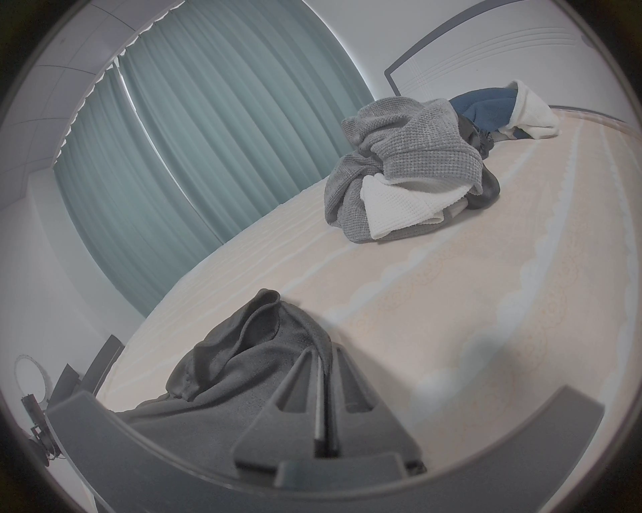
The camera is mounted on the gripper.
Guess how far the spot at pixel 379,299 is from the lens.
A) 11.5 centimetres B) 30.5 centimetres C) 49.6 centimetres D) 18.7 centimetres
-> A
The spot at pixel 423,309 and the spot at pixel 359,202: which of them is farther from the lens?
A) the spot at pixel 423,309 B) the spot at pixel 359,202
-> B
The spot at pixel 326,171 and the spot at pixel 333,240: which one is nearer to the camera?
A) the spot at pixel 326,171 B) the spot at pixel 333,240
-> B
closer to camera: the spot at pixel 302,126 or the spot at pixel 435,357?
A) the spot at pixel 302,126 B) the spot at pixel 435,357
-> B
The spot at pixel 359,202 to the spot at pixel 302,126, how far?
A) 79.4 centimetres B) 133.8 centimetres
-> B
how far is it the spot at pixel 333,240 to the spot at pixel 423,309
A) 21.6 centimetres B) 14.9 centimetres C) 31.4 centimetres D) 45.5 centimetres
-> B
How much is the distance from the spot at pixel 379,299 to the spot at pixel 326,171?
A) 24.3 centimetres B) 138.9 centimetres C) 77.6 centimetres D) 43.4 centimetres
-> B
